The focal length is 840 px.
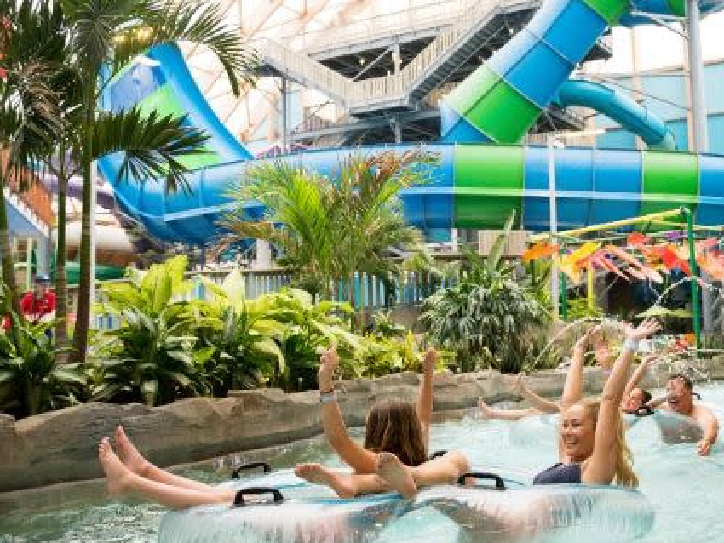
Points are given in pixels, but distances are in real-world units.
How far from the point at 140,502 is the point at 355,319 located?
6.42m

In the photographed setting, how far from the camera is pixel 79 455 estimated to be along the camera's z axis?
4739 millimetres

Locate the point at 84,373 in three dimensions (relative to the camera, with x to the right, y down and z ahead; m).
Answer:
(-1.72, 0.63, 5.28)

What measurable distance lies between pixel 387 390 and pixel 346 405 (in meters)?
0.59

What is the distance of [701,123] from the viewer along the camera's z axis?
17.0m

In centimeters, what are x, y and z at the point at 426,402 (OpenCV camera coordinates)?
(32, 65, 415)

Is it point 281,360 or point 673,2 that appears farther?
point 673,2

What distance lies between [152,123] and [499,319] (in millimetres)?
6042

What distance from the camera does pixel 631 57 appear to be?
1019 inches

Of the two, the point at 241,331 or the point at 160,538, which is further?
the point at 241,331

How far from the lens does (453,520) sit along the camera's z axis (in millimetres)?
2977

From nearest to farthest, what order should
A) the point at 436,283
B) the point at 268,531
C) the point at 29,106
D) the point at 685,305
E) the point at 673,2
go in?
the point at 268,531 < the point at 29,106 < the point at 436,283 < the point at 673,2 < the point at 685,305

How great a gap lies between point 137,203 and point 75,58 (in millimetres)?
11537

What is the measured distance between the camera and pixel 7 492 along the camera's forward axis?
14.3 ft

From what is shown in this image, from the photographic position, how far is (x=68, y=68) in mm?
5779

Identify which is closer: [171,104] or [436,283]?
[436,283]

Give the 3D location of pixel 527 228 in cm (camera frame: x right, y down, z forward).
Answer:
(310, -80, 1576)

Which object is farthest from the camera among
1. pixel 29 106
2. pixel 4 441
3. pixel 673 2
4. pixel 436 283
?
pixel 673 2

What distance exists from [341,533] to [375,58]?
22.3m

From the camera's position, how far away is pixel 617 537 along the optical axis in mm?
3103

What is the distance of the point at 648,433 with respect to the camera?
18.3ft

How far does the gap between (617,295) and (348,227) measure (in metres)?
17.4

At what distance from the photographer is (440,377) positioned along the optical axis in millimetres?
8539
